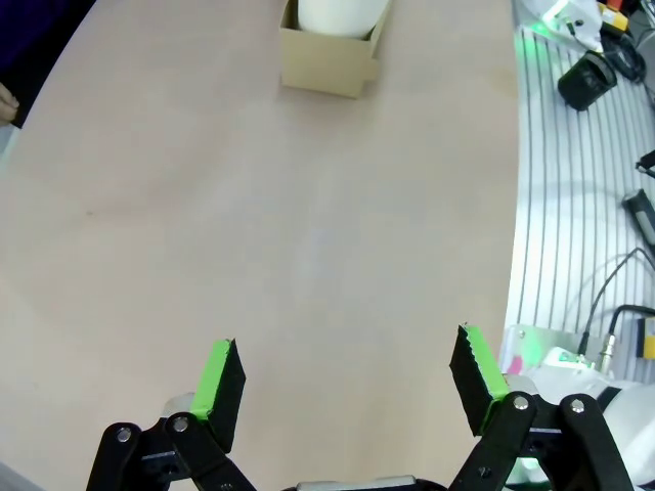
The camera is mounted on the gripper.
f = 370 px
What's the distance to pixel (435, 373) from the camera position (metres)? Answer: It's about 0.323 metres away.
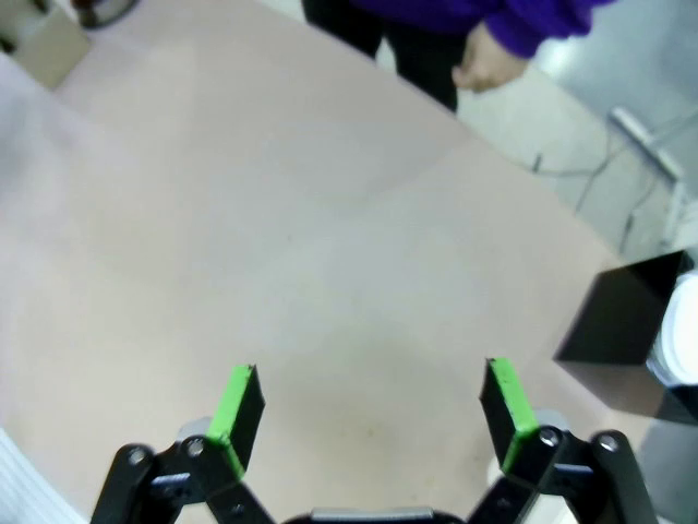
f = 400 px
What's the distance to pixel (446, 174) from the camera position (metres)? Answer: It's about 0.382 metres away.
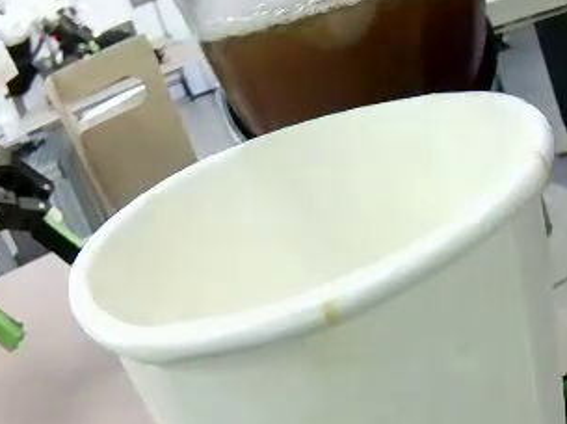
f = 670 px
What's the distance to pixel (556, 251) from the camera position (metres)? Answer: It's about 2.065 metres away.
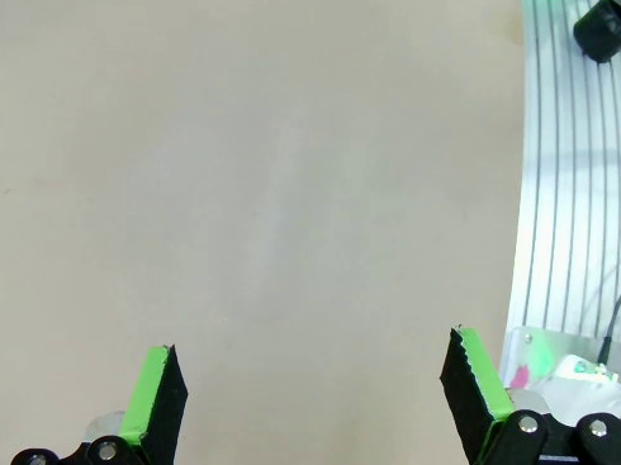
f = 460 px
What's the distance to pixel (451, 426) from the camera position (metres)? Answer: It's about 0.325 metres away.
